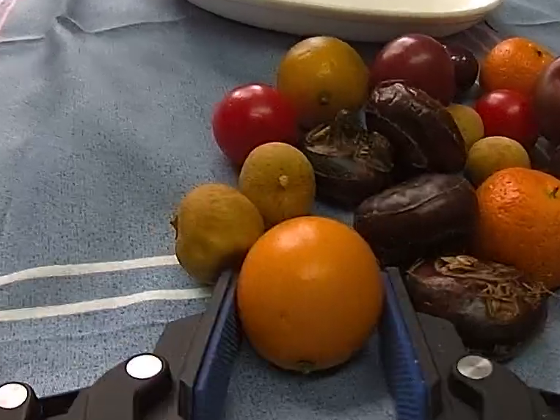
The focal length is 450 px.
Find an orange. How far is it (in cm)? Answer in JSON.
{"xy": [308, 284], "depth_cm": 9.9}
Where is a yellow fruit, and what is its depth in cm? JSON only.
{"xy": [219, 224], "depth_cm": 11.8}
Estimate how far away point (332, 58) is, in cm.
17.0
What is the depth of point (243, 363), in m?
0.110
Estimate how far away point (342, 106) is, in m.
0.169
